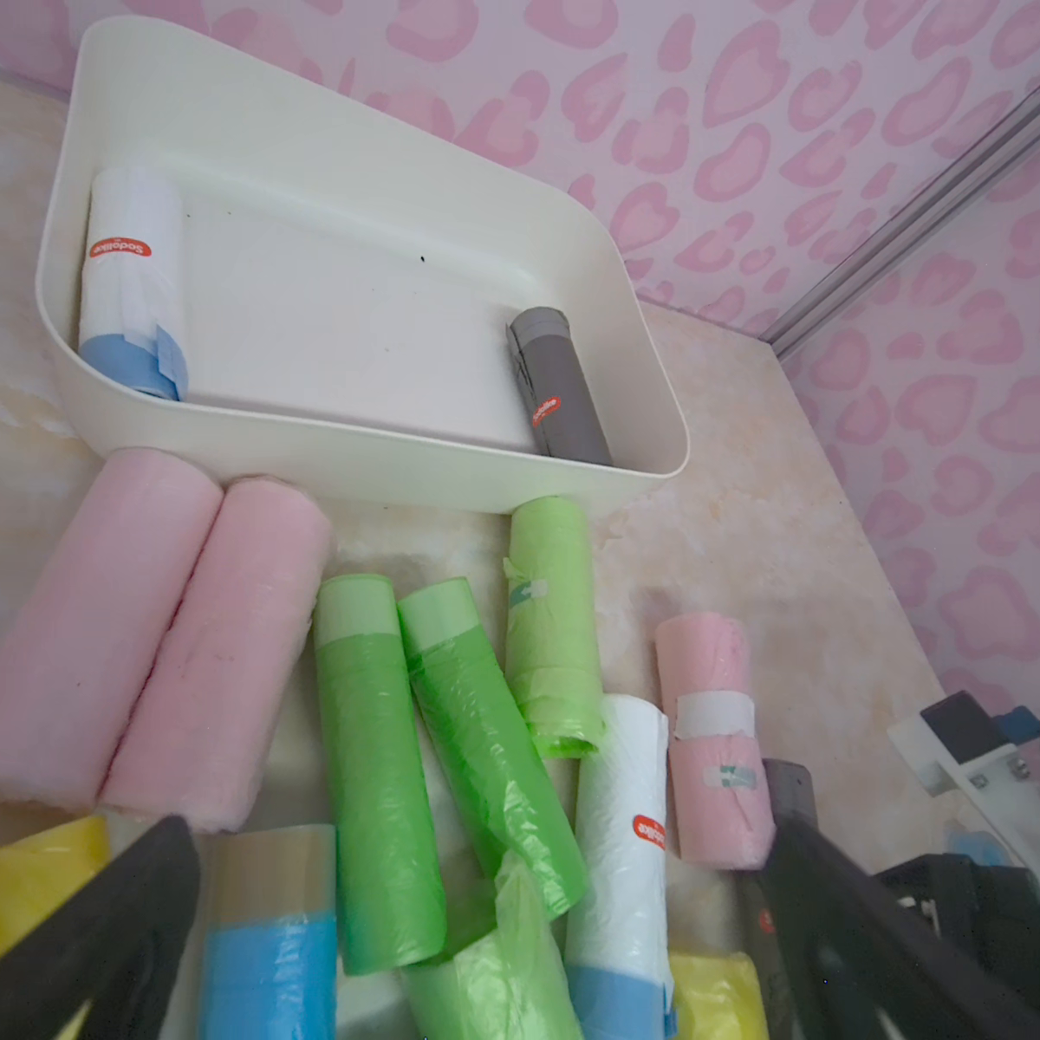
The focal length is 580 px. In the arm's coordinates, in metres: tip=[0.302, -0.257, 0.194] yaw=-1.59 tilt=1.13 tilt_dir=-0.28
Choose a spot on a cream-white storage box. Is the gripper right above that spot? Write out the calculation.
Cream-white storage box: pixel (387, 468)
Going straight down, the gripper lands at: (281, 895)
Error right in the picture ≈ 0.019 m
Error up in the picture ≈ 0.173 m
Picture right, in the arm's axes = (cos(yaw), sin(yaw)) = (cos(-1.59), sin(-1.59)) = (-0.019, -1.000)
Picture up, in the arm's axes = (-sin(yaw), cos(yaw)) = (1.000, -0.019)
Move = error right × picture right + error up × picture up = 0.019 × (-0.019, -1.000) + 0.173 × (1.000, -0.019) = (0.173, -0.022) m
Target = tip + move = (0.302, -0.257) + (0.173, -0.022) = (0.475, -0.279) m
Length of the move = √(0.173² + (-0.022)²) = 0.174 m
Lined up (within 0.02 m)? 0.174 ≥ 0.02, so no
